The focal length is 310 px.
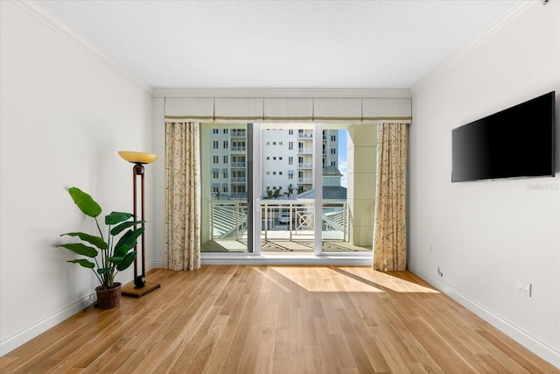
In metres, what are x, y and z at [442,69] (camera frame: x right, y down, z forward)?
(1.88, -1.36, 3.55)

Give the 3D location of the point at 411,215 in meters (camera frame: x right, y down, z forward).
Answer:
(1.93, 0.42, 4.48)

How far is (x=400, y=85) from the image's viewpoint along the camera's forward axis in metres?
4.26

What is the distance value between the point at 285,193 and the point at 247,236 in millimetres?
1006

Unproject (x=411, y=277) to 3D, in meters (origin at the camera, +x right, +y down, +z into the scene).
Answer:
(1.78, 1.22, 4.13)

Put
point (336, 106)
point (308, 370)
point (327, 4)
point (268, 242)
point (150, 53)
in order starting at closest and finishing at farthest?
point (308, 370) < point (327, 4) < point (150, 53) < point (336, 106) < point (268, 242)

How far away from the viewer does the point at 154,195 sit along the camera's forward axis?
4598mm

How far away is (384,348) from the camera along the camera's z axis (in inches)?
90.6

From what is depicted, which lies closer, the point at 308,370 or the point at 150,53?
the point at 308,370

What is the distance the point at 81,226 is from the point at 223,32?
91.7 inches

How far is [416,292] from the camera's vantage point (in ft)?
11.6

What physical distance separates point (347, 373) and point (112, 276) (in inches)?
96.7

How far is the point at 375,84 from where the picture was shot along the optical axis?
421cm

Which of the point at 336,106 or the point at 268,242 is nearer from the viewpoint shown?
the point at 336,106

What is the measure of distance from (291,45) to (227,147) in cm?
218

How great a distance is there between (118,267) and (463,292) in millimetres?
3550

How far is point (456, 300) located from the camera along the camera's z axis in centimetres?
327

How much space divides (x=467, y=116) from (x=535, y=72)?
839 mm

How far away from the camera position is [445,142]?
11.6ft

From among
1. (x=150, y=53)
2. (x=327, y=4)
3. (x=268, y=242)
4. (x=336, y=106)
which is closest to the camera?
(x=327, y=4)

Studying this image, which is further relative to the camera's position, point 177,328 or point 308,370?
point 177,328

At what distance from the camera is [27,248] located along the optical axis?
2404mm

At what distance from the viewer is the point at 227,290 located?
141 inches
